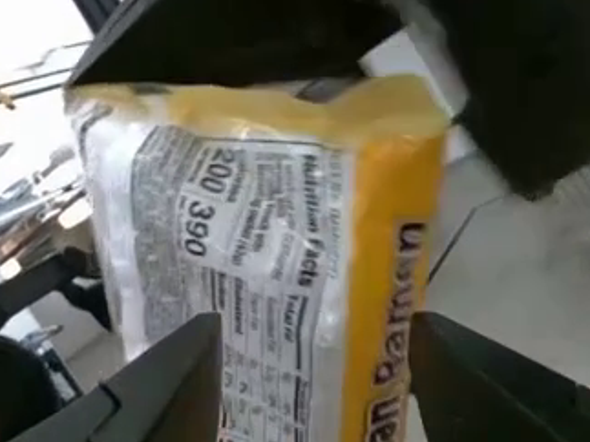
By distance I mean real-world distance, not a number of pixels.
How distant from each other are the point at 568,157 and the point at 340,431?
0.229 ft

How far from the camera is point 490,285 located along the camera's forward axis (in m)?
3.304

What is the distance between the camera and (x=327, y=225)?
0.107m

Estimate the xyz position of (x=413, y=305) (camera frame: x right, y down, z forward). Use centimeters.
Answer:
(2.2, 1.6, 11.4)

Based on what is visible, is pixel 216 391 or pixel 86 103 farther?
pixel 86 103

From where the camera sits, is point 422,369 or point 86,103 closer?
point 422,369

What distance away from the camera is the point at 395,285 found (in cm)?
11.0

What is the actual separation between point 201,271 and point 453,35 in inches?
2.94

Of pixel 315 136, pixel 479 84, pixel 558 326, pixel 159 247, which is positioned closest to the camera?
pixel 479 84

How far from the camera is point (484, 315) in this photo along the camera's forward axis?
9.828ft

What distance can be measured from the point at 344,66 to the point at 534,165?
0.214 ft

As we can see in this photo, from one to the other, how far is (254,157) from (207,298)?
3.5 centimetres

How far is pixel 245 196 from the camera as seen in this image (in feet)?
0.386

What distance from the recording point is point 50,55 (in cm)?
342.3

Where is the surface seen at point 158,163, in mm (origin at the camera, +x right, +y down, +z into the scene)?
(-31, -13, 131)

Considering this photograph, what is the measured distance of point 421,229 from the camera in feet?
0.347

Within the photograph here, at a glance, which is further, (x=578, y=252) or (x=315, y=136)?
(x=578, y=252)

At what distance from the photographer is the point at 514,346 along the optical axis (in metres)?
2.560

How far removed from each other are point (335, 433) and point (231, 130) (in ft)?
0.219

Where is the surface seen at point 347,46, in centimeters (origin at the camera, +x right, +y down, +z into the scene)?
(1.2, -4.1, 13.9)

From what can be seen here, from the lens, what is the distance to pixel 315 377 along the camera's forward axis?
0.395 ft

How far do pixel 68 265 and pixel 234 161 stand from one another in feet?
2.013

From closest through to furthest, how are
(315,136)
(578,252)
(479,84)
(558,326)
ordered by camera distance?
(479,84)
(315,136)
(558,326)
(578,252)
